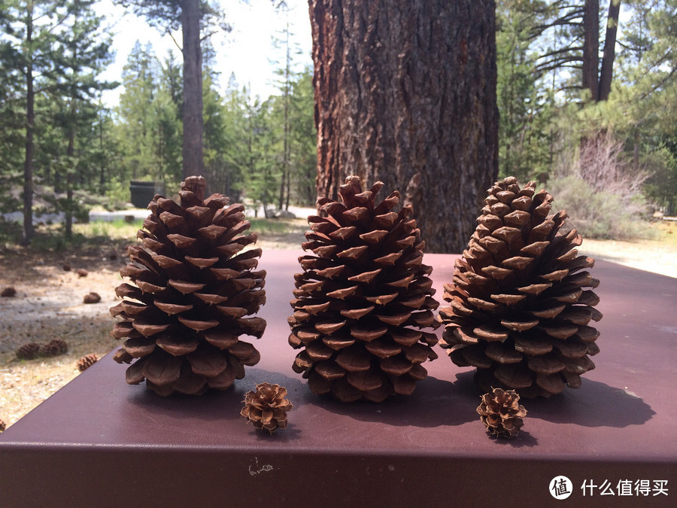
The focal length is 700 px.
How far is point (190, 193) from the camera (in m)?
0.573
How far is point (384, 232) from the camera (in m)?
0.560
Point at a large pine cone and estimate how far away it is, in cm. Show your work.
Pixel: (363, 298)
Opposite edges: (359, 180), (363, 397)
Apparent size = √((363 − 359)² + (397 − 180)²) = 217 px
True size ≈ 17.5 cm
Depth = focal length × true size ÷ apparent size = 700 × 17.5 ÷ 217 = 56.5 cm
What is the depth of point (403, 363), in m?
0.559
